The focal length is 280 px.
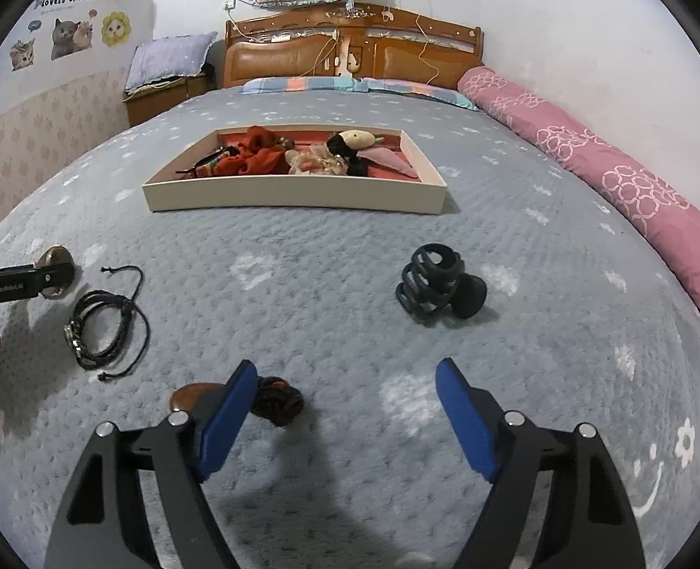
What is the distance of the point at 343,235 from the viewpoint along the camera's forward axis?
0.24 m

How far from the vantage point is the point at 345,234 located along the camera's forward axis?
0.793 feet

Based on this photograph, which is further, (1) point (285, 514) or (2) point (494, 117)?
(2) point (494, 117)

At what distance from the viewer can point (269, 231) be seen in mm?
239

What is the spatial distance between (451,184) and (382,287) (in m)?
0.22

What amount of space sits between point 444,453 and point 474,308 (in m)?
0.09

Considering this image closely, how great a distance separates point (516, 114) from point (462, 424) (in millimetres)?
1239

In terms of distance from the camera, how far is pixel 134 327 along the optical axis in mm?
151

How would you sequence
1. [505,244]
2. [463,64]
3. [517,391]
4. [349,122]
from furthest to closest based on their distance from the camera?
[463,64] → [349,122] → [505,244] → [517,391]

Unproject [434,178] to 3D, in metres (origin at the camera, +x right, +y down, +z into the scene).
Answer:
(0.094, -0.117, 0.287)

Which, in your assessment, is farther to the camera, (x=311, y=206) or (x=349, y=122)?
(x=349, y=122)

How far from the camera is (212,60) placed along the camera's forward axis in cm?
134.3

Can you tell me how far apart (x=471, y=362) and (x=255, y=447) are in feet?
0.41

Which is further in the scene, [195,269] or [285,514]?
[195,269]

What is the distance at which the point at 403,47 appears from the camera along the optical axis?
131.6cm

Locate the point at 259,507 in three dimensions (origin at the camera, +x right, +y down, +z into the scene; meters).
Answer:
(-0.038, 0.095, 0.087)

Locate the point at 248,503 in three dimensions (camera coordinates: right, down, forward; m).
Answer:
(-0.043, 0.094, 0.088)

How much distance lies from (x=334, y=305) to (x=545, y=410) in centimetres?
14.9

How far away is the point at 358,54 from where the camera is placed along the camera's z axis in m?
1.36

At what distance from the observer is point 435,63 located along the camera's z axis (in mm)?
1334

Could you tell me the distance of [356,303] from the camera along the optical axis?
0.18 m

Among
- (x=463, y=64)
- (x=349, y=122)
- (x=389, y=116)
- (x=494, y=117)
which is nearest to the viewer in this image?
(x=349, y=122)

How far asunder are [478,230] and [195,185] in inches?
11.37
